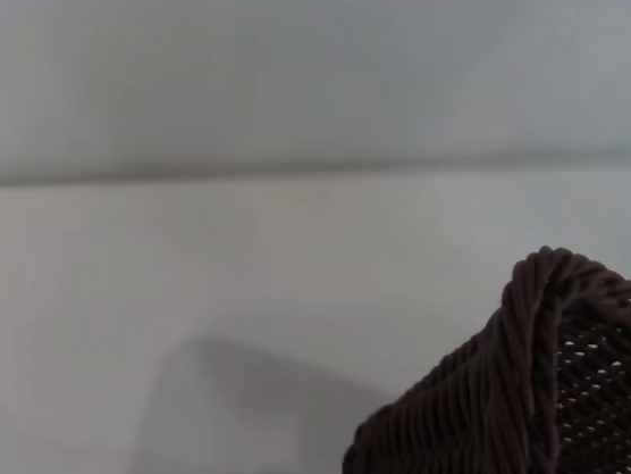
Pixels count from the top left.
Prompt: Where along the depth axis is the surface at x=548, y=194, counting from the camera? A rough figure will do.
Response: Estimated at 0.44 m.

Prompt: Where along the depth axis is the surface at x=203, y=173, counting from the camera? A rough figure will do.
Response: Estimated at 0.40 m.

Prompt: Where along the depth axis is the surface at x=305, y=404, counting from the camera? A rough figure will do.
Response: Estimated at 0.31 m.

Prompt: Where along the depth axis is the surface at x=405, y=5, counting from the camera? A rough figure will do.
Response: Estimated at 0.33 m.

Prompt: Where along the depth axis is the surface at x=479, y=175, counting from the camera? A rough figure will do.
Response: Estimated at 0.44 m.

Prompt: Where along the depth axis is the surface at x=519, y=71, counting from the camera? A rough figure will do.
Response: Estimated at 0.39 m.

